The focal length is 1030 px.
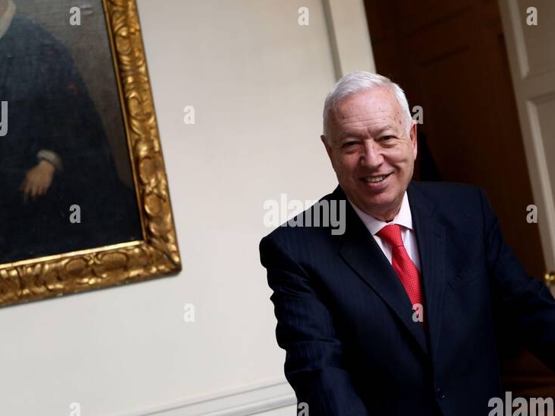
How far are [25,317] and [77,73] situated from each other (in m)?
1.02

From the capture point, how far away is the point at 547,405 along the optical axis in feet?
21.7

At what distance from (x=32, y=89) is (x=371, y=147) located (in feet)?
7.17

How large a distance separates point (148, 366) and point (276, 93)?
1.32 meters

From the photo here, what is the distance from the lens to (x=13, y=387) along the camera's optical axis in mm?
3974

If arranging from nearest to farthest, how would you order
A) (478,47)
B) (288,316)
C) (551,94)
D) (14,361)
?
(288,316), (14,361), (551,94), (478,47)

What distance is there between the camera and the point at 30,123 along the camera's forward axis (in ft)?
13.6

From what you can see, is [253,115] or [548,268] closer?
[253,115]

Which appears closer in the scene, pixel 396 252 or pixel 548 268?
pixel 396 252

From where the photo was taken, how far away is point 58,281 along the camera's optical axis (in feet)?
13.4

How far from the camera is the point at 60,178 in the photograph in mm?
4162

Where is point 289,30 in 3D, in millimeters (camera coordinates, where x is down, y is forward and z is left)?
(-793, 4627, -55)

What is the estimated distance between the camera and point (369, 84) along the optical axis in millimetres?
2439

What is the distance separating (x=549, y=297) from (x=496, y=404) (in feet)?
0.98

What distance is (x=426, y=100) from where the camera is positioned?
8170 millimetres

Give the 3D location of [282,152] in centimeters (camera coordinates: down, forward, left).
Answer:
(-24, 453, -2)

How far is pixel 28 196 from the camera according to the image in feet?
13.4

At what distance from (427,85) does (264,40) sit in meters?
3.76

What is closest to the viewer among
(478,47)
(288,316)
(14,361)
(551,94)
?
(288,316)

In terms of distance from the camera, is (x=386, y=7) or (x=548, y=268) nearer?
(x=548, y=268)

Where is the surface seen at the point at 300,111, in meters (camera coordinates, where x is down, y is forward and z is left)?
(-0.43, 4.59, -0.10)

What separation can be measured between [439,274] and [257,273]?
1992 millimetres

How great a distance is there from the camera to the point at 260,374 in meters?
4.35
